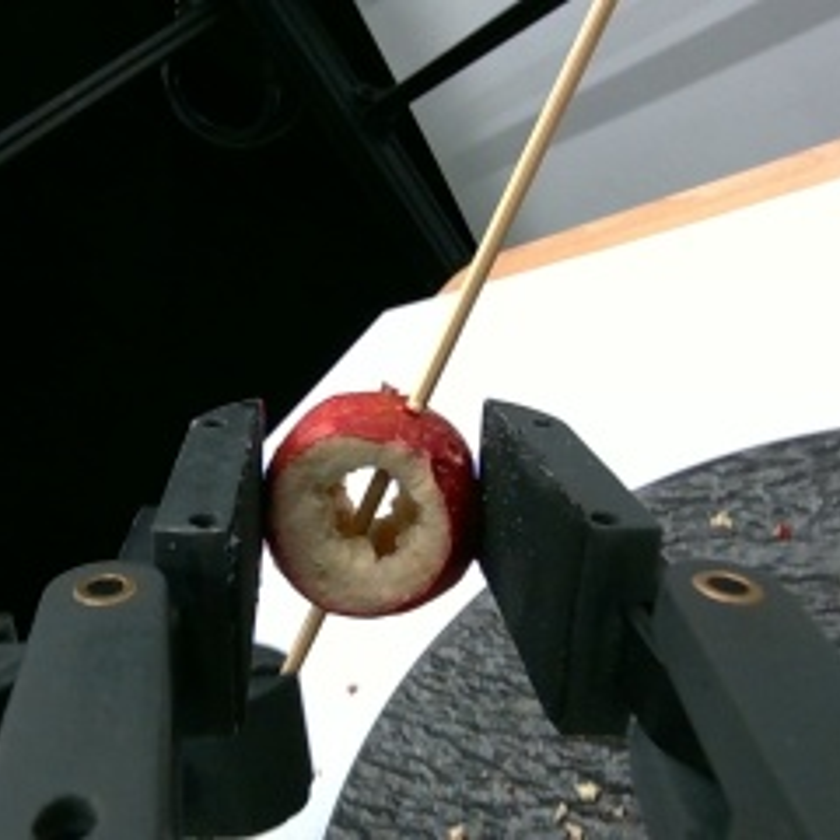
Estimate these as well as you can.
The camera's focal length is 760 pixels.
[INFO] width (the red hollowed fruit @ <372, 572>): 27 millimeters
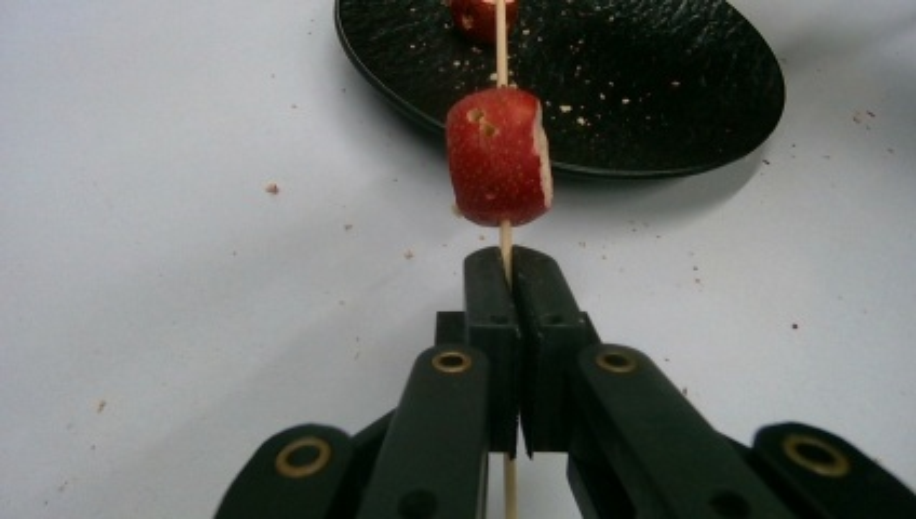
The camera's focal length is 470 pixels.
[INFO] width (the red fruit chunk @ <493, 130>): 18 millimeters
